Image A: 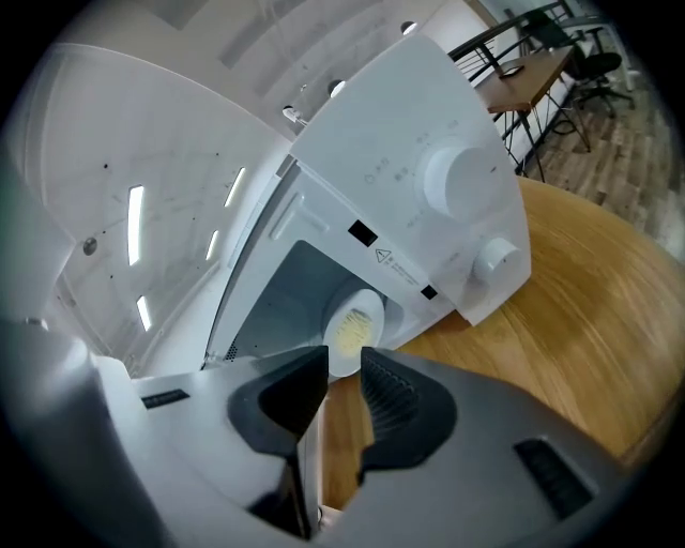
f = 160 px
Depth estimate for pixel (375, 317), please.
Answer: about 25.5 cm
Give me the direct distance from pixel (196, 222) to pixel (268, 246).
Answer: about 480.9 cm
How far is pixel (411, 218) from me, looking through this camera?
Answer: about 8.2 cm
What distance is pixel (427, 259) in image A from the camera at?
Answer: about 9.7 cm
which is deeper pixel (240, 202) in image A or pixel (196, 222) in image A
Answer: pixel (240, 202) in image A
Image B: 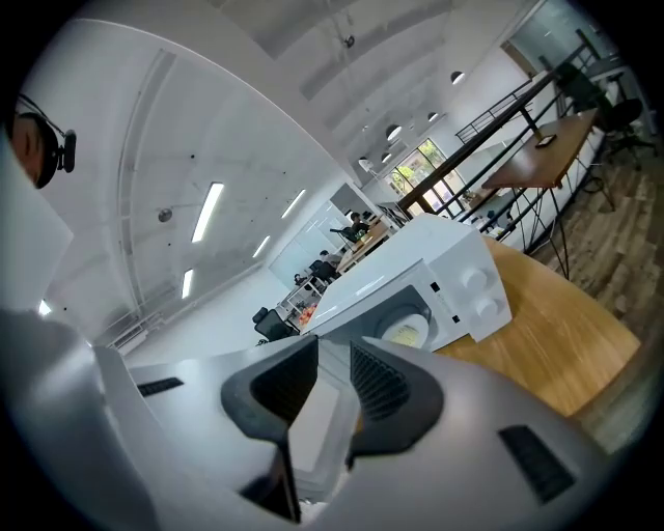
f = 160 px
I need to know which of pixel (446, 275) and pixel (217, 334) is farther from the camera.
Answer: pixel (217, 334)
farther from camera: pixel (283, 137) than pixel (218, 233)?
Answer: no
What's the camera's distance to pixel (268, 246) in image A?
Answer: about 11.9 cm
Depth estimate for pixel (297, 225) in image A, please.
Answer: about 11.2 cm
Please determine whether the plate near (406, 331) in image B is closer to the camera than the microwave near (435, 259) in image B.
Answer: no
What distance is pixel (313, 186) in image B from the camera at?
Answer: about 483.2 cm
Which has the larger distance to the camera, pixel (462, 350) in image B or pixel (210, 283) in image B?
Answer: pixel (210, 283) in image B
